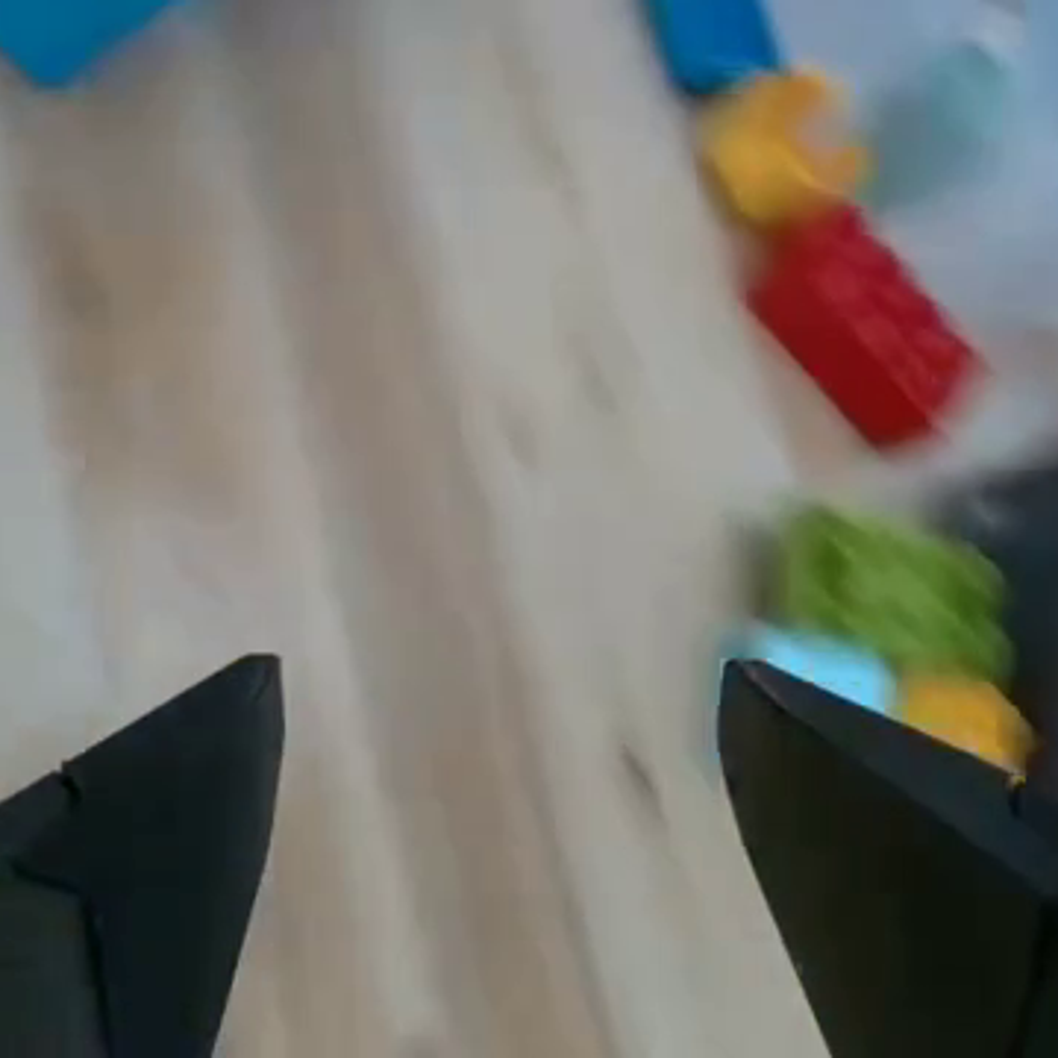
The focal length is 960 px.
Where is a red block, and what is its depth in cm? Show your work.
Pixel: (841, 307)
Edges: (782, 237), (940, 415)
Size in the image = √((940 − 782)² + (415 − 237)²) = 238 px
Physical size ≈ 6.2 cm
Depth = focal length × physical size ÷ size in the image = 960 × 6.2 ÷ 238 = 25.0 cm
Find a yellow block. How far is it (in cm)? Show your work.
Pixel: (783, 157)
Edges: (749, 81), (816, 216)
Size in the image = √((816 − 749)² + (216 − 81)²) = 151 px
Physical size ≈ 3.9 cm
Depth = focal length × physical size ÷ size in the image = 960 × 3.9 ÷ 151 = 24.8 cm
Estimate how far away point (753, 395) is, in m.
0.244
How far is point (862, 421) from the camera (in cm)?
25.7
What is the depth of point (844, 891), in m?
0.081
